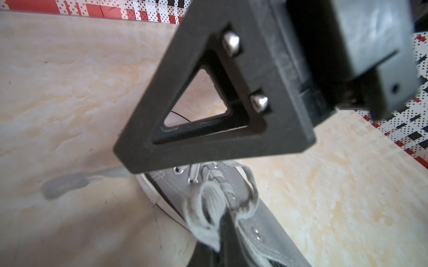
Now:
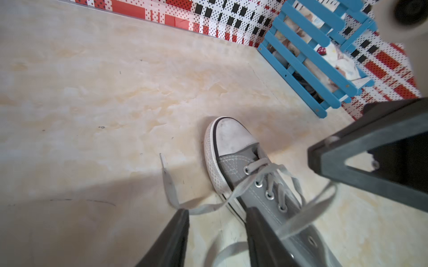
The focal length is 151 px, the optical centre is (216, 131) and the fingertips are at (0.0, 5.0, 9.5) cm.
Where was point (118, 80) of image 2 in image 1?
[6, 92]
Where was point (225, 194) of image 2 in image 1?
[158, 203]
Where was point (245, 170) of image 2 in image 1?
[175, 170]
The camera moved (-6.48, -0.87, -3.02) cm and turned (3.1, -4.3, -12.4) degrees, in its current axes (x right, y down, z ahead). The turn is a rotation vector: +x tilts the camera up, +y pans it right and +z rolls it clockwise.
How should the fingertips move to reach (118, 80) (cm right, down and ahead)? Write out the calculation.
Same point in image 1: (6, 92)
Lens distortion: small
With the camera's turn undone = (6, 92) rotated by (-3.1, 4.3, 12.4) degrees = (50, 65)
Parallax in x = 50 - 118 = -68 px
Pixels from centre = 50 - 216 = -166 px
Depth = (focal length * move right - pixels from centre * move ahead) / parallax = (151 * (-6.48) - (-166) * (-3.02)) / (-68) = (-978.48 - 501.32) / (-68) = -1479.8 / (-68) = 21.8 cm
Right of the camera: about -14.2 cm
Down from the camera: about -7.0 cm
From the fingertips = (right, down, depth) - fingertips = (-14.2, -7.0, 21.8) - (0.0, 5.0, 9.5) = (-14.2, -12.0, 12.3) cm
Would closing now pinch that exact spot? no
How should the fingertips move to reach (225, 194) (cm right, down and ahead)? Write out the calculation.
Same point in image 1: (158, 203)
Lens distortion: small
With the camera's turn undone = (158, 203) rotated by (-3.1, 4.3, 12.4) degrees = (155, 198)
Parallax in x = 155 - 225 = -70 px
Pixels from centre = 155 - 216 = -61 px
Depth = (focal length * move right - pixels from centre * move ahead) / parallax = (151 * (-6.48) - (-61) * (-3.02)) / (-70) = (-978.48 - 184.22) / (-70) = -1162.7 / (-70) = 16.6 cm
Right of the camera: about 1.0 cm
Down from the camera: about 6.4 cm
From the fingertips = (right, down, depth) - fingertips = (1.0, 6.4, 16.6) - (0.0, 5.0, 9.5) = (1.0, 1.4, 7.1) cm
Would closing now pinch that exact spot? no
